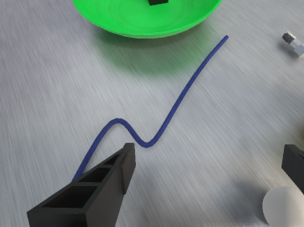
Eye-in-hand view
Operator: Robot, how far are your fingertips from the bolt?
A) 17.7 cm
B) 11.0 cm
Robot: A) 17.7 cm
